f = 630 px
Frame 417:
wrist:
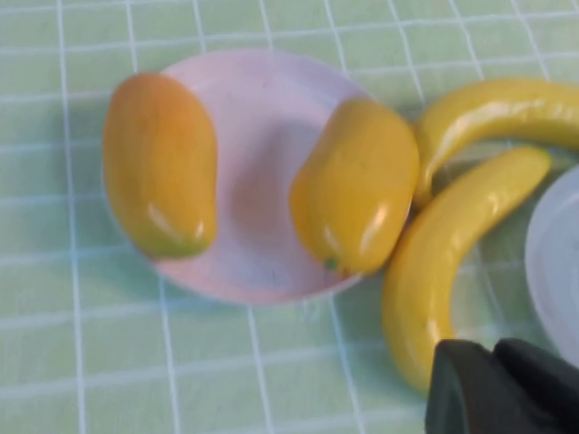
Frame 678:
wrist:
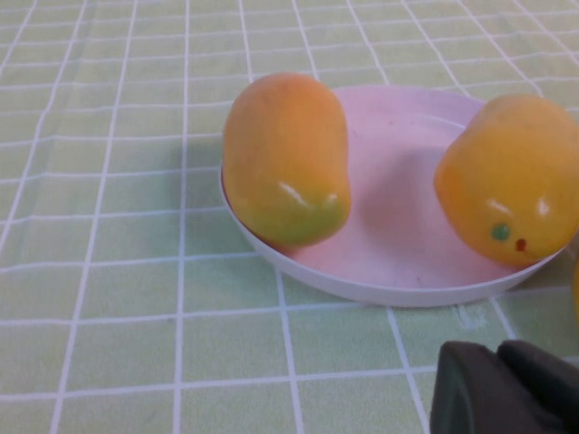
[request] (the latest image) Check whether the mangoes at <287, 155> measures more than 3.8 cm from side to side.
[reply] Yes
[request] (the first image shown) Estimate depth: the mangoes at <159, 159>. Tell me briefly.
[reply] Depth: 32.8 cm.
